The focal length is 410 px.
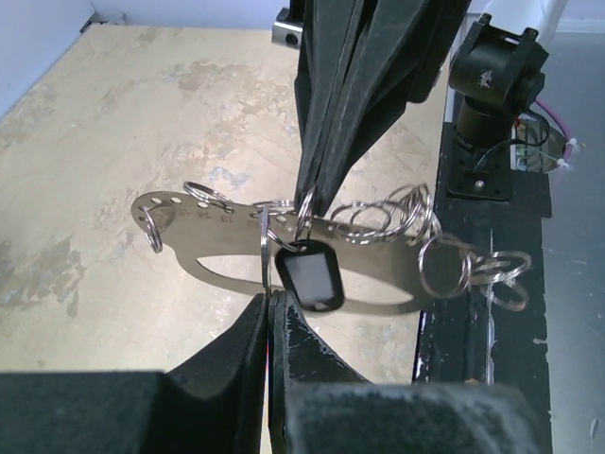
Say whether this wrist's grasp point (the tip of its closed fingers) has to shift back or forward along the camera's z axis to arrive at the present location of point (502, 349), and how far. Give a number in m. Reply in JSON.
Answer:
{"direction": "forward", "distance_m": 0.224}

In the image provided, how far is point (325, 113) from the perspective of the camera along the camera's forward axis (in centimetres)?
13.4

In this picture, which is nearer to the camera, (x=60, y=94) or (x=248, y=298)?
(x=248, y=298)

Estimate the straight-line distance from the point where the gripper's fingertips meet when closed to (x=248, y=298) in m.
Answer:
0.295

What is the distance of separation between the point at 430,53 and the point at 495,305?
305mm

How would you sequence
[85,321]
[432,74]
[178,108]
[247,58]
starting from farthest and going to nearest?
[247,58]
[178,108]
[85,321]
[432,74]

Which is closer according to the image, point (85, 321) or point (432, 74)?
point (432, 74)

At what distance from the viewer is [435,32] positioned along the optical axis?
0.160 meters

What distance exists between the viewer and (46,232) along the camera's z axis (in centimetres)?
51.8

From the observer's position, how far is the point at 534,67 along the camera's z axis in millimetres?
403

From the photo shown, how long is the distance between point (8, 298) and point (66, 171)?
0.199m

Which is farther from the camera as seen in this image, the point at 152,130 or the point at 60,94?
the point at 60,94

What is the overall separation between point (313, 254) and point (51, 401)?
0.126 metres

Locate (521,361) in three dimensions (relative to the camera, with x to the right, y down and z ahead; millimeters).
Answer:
(197, 121, 364)

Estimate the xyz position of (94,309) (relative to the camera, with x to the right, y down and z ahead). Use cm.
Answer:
(-23.2, 9.2, 44.6)

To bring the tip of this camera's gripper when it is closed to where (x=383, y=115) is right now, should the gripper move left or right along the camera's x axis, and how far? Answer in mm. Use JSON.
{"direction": "right", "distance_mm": 43}

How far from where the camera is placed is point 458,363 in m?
0.372

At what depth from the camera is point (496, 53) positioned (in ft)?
1.304

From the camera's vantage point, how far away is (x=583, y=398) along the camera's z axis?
1.123ft

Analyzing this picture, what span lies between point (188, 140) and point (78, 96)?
10.10 inches

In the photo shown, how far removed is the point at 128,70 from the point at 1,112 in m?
0.228

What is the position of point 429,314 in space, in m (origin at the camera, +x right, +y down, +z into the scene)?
(0.126, 0.087, 0.403)

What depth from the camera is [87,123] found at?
2.098 ft

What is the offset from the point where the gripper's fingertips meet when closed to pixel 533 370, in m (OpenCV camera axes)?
(0.215, 0.102, 0.211)

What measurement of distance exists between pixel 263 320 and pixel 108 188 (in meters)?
0.511

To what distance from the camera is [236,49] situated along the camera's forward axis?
2.334 feet

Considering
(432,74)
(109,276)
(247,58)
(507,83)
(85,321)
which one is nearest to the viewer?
(432,74)
